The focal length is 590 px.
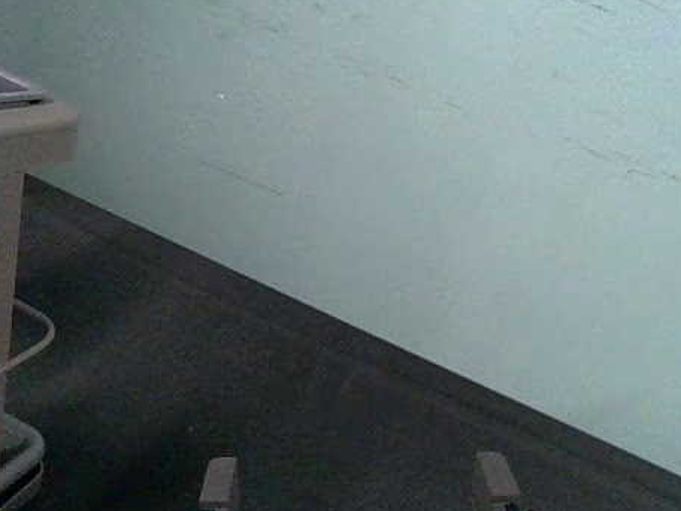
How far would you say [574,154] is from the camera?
62.7cm

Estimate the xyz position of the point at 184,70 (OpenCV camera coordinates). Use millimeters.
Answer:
(-193, -228, 717)

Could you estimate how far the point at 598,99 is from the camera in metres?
0.60

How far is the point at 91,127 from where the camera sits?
2.557 feet

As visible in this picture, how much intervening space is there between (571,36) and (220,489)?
585mm

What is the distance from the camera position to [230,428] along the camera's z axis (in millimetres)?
307

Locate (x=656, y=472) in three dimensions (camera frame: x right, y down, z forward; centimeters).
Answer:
(20.9, 14.4, 39.5)

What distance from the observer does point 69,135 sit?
16.2 cm

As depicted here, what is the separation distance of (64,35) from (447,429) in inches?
27.13

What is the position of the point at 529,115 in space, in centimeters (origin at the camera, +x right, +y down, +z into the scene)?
(19.8, -14.7, 62.7)

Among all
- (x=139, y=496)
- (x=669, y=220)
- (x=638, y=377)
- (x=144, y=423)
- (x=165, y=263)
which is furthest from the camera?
(x=638, y=377)

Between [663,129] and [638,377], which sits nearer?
[663,129]

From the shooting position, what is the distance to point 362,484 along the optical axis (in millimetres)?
306

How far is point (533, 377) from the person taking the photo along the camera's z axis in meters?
0.73

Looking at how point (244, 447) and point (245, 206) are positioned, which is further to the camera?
point (245, 206)

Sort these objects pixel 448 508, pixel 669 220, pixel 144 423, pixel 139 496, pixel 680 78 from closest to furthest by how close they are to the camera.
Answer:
pixel 139 496
pixel 144 423
pixel 448 508
pixel 680 78
pixel 669 220

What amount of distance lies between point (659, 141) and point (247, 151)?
456 mm

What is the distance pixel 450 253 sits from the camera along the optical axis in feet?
2.32

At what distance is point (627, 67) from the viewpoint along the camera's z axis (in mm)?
585

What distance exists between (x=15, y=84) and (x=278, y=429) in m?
0.22

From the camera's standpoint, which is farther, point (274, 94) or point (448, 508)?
point (274, 94)

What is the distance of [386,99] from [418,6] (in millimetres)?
102

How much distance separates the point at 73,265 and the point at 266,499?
8.07 inches
